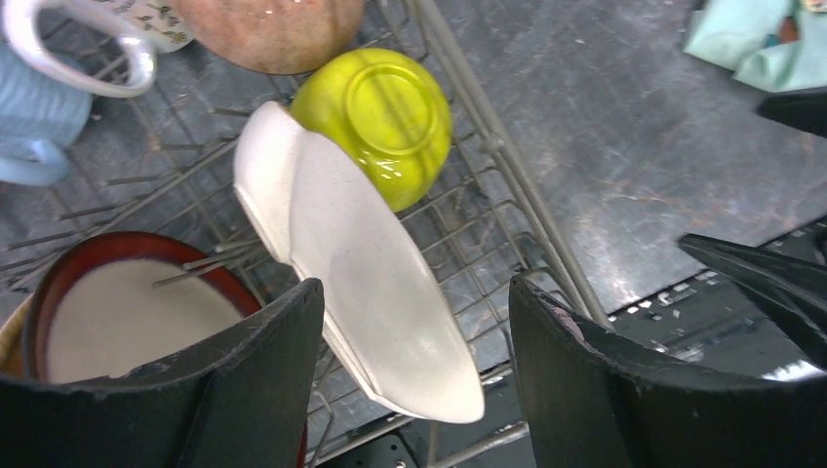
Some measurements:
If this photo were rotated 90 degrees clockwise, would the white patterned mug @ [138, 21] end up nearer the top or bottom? top
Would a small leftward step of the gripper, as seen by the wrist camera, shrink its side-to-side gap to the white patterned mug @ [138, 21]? yes
